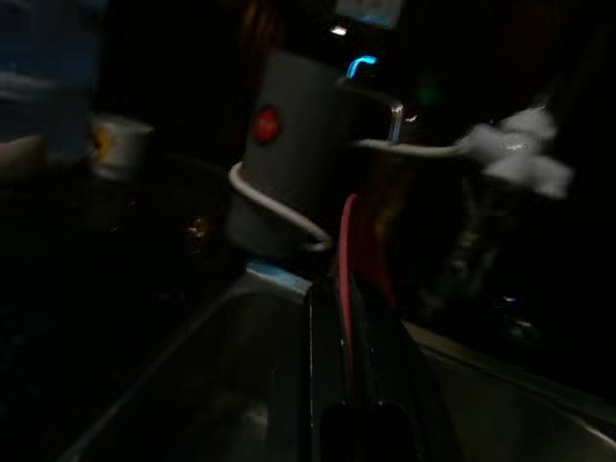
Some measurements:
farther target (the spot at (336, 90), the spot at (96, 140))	The spot at (96, 140).
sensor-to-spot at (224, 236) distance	56.4 centimetres.
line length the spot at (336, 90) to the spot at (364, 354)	41.9 centimetres.
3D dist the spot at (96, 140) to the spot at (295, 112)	32.5 centimetres.
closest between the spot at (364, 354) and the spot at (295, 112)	The spot at (364, 354).
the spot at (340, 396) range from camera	6.7 centimetres.
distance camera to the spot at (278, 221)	48.2 centimetres.
